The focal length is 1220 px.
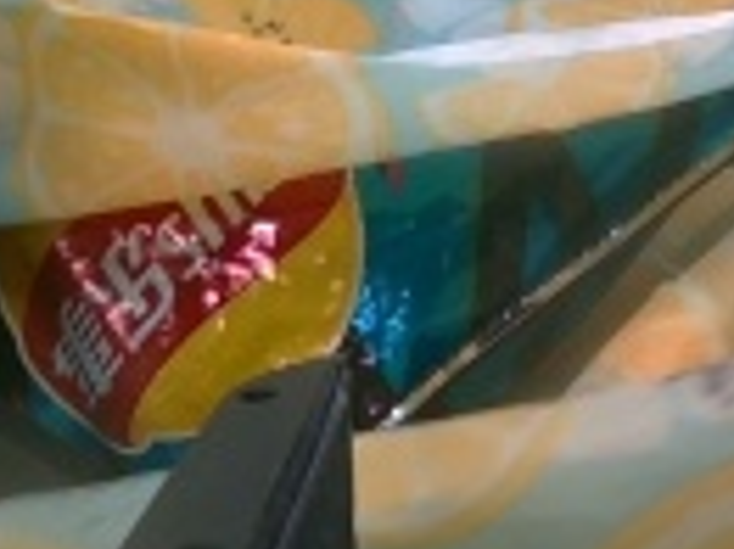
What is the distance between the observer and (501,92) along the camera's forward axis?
0.574 feet

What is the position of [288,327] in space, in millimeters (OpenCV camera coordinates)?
(-11, 8, 181)

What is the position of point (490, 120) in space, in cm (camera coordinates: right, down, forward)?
(1.8, -2.2, 17.4)

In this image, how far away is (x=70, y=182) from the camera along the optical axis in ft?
0.609

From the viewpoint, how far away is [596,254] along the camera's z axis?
180 mm

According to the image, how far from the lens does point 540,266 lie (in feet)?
0.596

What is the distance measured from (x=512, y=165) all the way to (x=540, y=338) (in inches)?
1.03

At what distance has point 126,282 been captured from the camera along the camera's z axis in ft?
0.607

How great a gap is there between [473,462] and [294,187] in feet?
0.269

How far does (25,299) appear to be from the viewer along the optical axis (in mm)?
191

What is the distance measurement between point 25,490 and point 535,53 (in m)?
0.094

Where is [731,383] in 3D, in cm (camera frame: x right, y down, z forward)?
(3.3, 1.0, 10.8)

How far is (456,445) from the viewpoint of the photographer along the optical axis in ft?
0.355

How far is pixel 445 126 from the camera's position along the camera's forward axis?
17.5 cm

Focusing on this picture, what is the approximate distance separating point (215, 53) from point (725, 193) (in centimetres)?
7.7

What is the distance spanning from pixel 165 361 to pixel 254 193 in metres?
0.028

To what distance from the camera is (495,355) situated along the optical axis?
7.10 inches

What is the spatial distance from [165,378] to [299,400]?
93 millimetres
